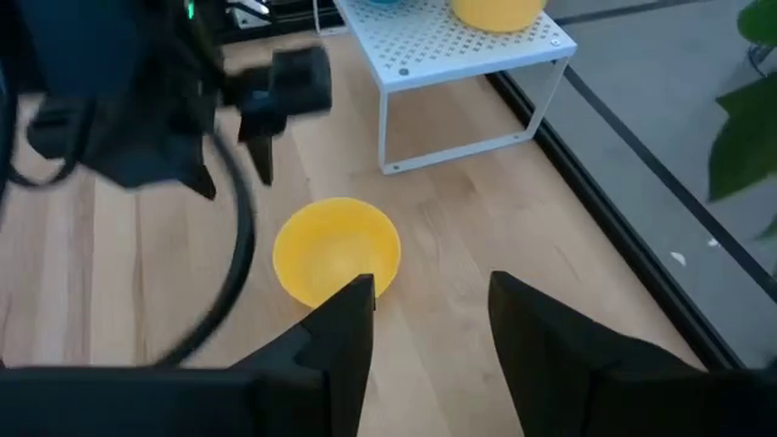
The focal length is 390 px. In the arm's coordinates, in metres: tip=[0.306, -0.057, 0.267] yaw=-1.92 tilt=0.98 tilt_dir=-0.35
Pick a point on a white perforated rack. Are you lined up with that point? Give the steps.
White perforated rack: at (449, 49)
Where the gripper would land if lowered vertically: (401, 429)
Error right in the image ≈ 0.049 m
Error up in the image ≈ 0.327 m
Image right, in the arm's axes = (cos(yaw), sin(yaw)) = (cos(-1.92), sin(-1.92)) = (-0.342, -0.940)
Image up, in the arm's axes = (-sin(yaw), cos(yaw)) = (0.940, -0.342)
Move = error right × image right + error up × image up = 0.049 × (-0.342, -0.940) + 0.327 × (0.940, -0.342) = (0.291, -0.158) m
Goal = tip + move = (0.306, -0.057) + (0.291, -0.158) = (0.597, -0.215) m
Distance to move = √(0.291² + (-0.158)²) = 0.331 m
Lined up (within 0.02 m)? 0.331 ≥ 0.02, so no
